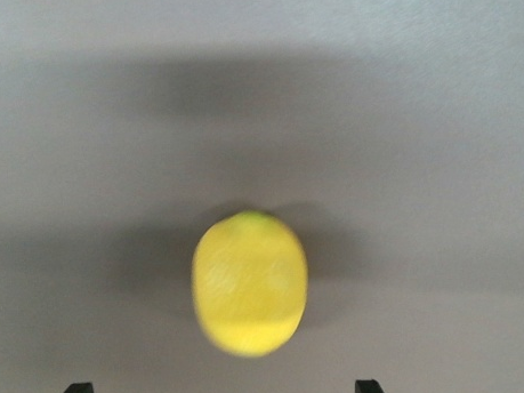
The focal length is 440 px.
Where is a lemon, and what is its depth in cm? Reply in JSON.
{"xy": [250, 283], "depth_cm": 22.1}
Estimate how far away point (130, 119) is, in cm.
24.7
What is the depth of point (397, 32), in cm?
21.6
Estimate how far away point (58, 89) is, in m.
0.25
